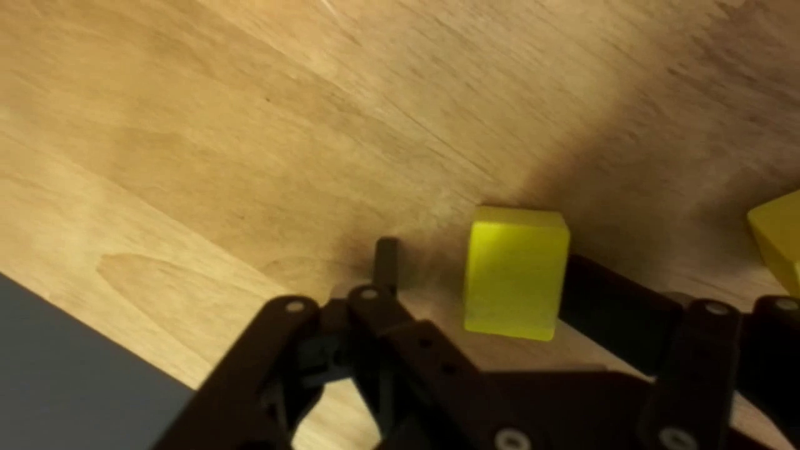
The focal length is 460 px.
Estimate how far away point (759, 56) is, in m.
0.124
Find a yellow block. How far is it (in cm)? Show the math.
Position in the image: (517, 277)
Opposite edges: (507, 336), (523, 209)
Size in pixels = √((523 − 507)² + (336 − 209)²) = 128 px
True size ≈ 4.0 cm
Depth = focal length × true size / size in pixels = 460 × 4.0 / 128 = 14.4 cm
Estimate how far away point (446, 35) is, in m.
0.137
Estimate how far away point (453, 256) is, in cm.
15.9
